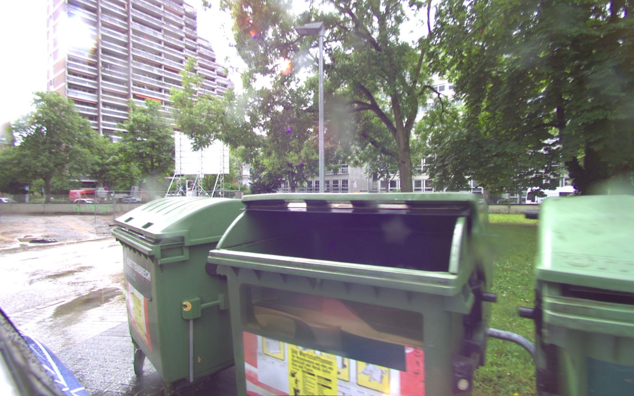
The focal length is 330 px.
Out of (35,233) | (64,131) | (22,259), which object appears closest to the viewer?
(22,259)

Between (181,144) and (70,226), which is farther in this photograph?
(181,144)

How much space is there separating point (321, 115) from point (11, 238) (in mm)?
13918

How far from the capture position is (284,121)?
32.8ft

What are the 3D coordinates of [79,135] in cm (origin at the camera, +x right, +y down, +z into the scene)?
(-2611, -674, 3692)

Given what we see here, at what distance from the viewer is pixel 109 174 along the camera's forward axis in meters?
51.7

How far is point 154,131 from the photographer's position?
34.4 m

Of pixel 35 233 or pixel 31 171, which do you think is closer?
pixel 35 233

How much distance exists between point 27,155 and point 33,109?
4.60 m

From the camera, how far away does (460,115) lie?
60.1ft

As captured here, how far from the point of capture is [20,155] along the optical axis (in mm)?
32999

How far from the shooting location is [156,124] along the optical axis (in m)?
33.4

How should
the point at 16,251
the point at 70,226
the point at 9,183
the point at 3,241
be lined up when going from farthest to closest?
the point at 9,183 → the point at 70,226 → the point at 3,241 → the point at 16,251

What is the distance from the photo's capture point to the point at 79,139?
38.8 metres

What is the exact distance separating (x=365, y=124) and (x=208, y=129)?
7238mm

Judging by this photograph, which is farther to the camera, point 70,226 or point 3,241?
point 70,226

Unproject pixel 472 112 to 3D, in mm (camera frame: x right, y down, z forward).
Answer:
(7754, -3964, 15976)

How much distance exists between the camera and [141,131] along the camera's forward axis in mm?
32196

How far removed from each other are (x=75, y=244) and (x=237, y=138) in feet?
19.8

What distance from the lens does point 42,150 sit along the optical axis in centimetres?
3608

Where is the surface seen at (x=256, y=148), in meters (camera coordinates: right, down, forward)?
(-2.45, -2.09, 14.50)

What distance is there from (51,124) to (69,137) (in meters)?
2.48

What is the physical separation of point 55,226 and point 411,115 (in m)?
18.6
